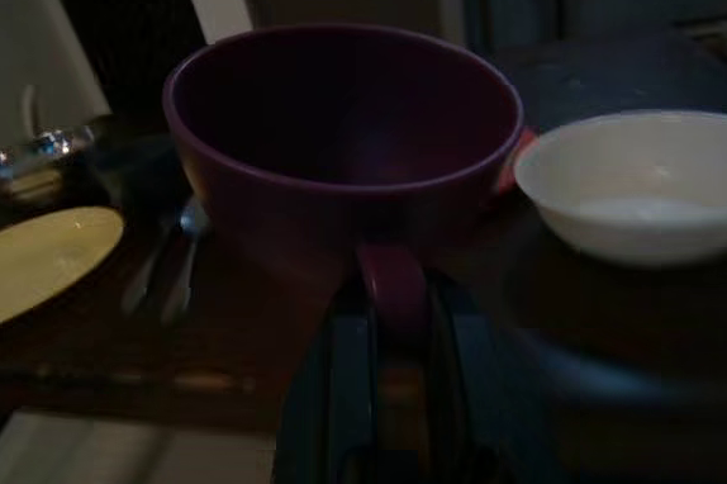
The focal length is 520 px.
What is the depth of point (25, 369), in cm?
34.8
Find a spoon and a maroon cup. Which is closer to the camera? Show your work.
Spoon: pixel (194, 223), depth ≈ 44.3 cm
Maroon cup: pixel (343, 147), depth ≈ 17.7 cm
Compare the depths: 17.7 < 44.3
Closer: maroon cup
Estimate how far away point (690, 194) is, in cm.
33.4
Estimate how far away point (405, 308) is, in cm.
9.0
